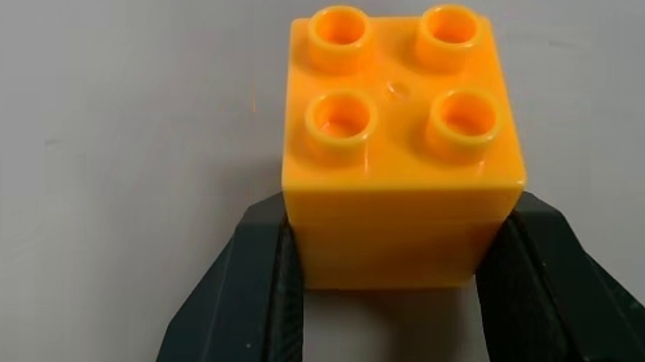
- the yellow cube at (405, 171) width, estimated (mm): 33
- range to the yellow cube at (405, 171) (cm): 7.1
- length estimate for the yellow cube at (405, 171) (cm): 4.8
